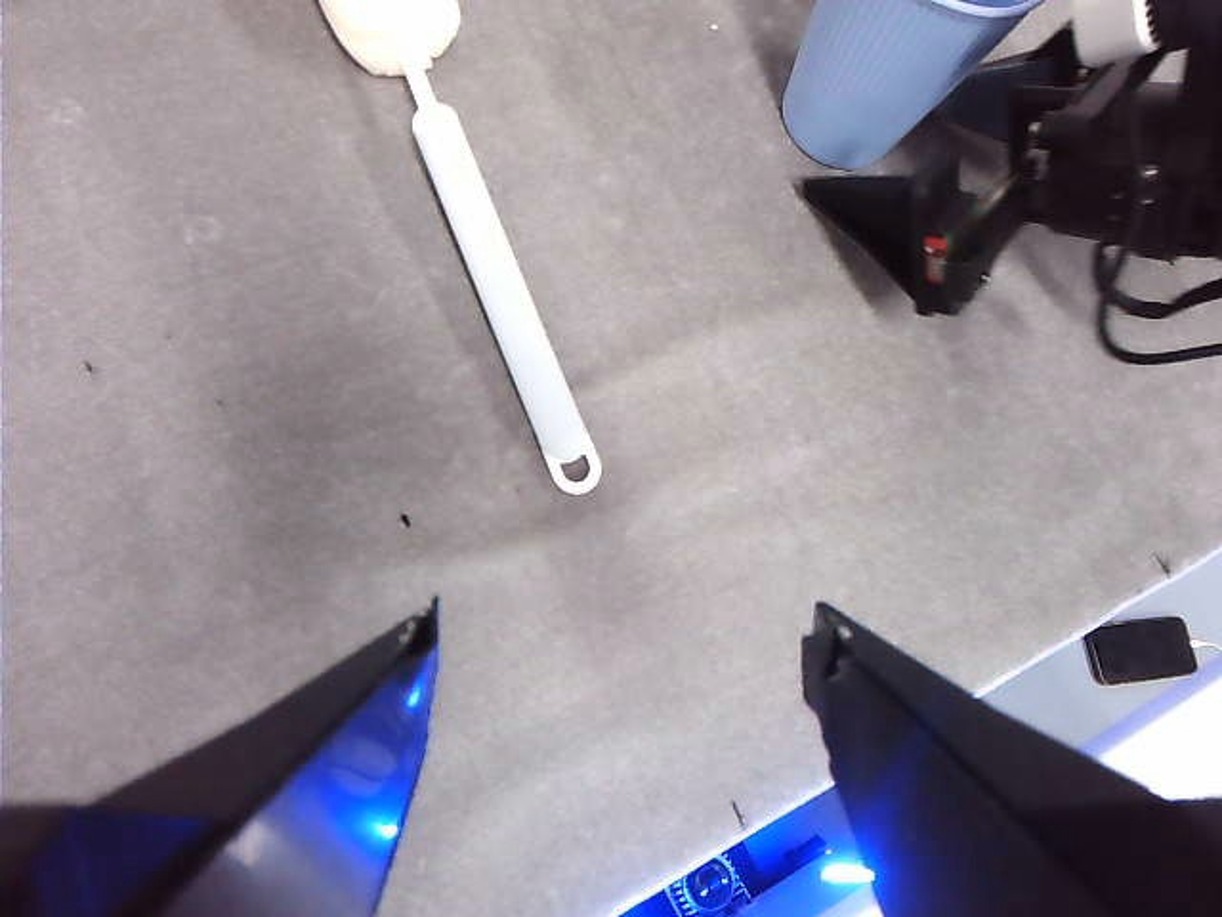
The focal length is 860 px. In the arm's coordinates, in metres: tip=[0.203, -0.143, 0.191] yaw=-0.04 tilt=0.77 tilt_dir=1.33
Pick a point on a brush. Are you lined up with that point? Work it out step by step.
Brush: at (499, 268)
Where the gripper would land if lowered straight down: (526, 737)
Gap right in the picture ≈ -0.020 m
Gap up in the picture ≈ 0.170 m
Picture right, in the arm's axes = (cos(yaw), sin(yaw)) = (cos(-0.04), sin(-0.04)) = (0.999, -0.040)
Picture up, in the arm's axes = (-sin(yaw), cos(yaw)) = (0.040, 0.999)
Move = gap right × picture right + gap up × picture up = -0.020 × (0.999, -0.040) + 0.170 × (0.040, 0.999) = (-0.013, 0.171) m
Target = tip + move = (0.203, -0.143) + (-0.013, 0.171) = (0.190, 0.028) m
Length of the move = √((-0.013)² + 0.171²) = 0.171 m
Lined up (within 0.02 m)? 0.171 ≥ 0.02, so no
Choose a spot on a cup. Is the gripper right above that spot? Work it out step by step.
Cup: at (879, 79)
Where the gripper would land if lowered straight down: (526, 737)
Gap right in the picture ≈ 0.132 m
Gap up in the picture ≈ 0.259 m
Picture right, in the arm's axes = (cos(yaw), sin(yaw)) = (cos(-0.04), sin(-0.04)) = (0.999, -0.040)
Picture up, in the arm's axes = (-sin(yaw), cos(yaw)) = (0.040, 0.999)
Move = gap right × picture right + gap up × picture up = 0.132 × (0.999, -0.040) + 0.259 × (0.040, 0.999) = (0.142, 0.253) m
Target = tip + move = (0.203, -0.143) + (0.142, 0.253) = (0.345, 0.110) m
Length of the move = √(0.142² + 0.253²) = 0.290 m
Lined up (within 0.02 m)? 0.290 ≥ 0.02, so no
